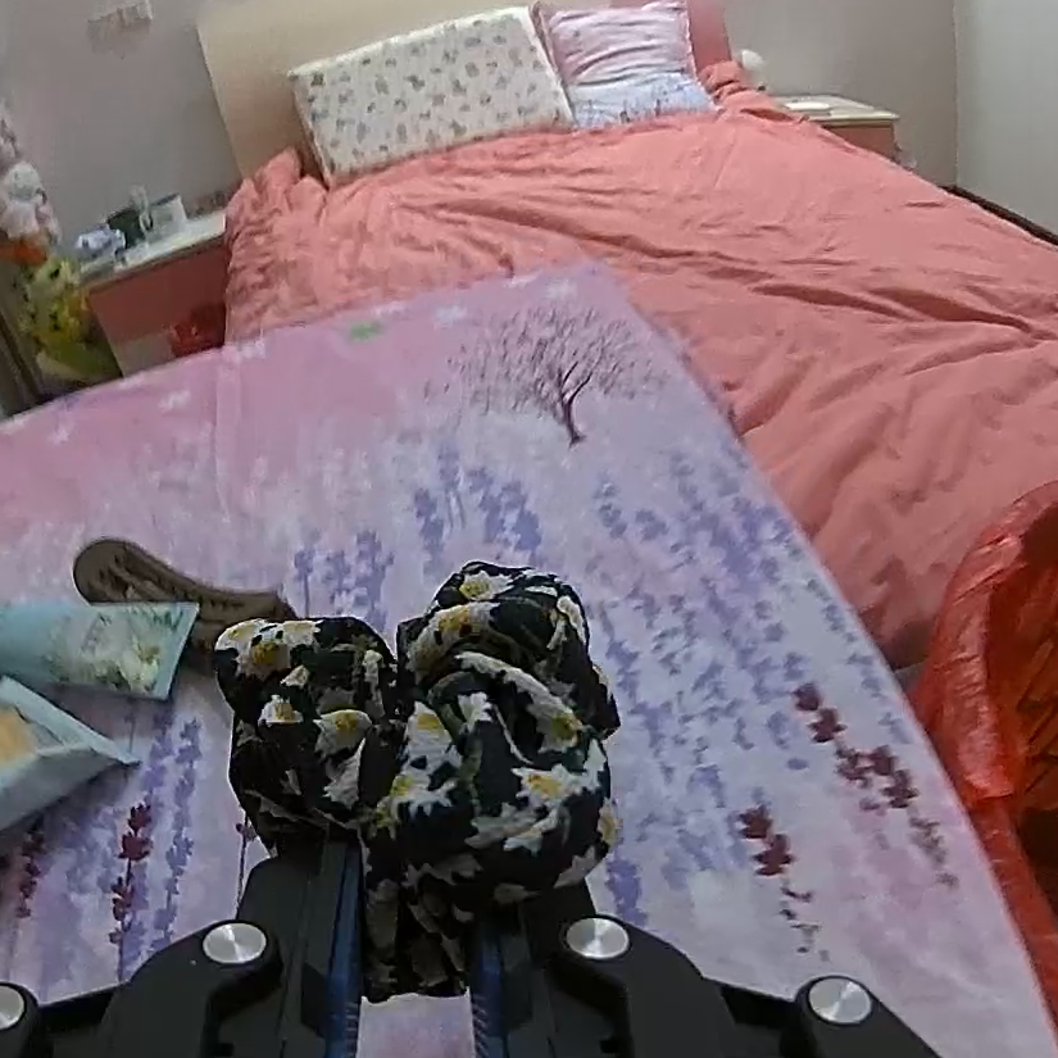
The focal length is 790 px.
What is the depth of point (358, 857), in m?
0.096
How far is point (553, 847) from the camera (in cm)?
8.8
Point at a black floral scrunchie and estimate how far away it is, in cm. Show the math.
Position in the image: (458, 736)
Edges: (262, 842), (608, 756)
Apparent size = sqrt((608 - 262)^2 + (842 - 756)^2) = 357 px
Real size ≈ 4.7 cm
Distance from the camera = focal length * real size / apparent size = 790 * 4.7 / 357 = 10.4 cm
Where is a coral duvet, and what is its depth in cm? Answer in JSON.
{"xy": [802, 313], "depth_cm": 87.1}
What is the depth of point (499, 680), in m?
0.103
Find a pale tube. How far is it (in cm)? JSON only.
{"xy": [71, 645], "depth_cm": 25.0}
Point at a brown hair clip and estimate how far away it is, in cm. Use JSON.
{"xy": [163, 584], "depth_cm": 28.1}
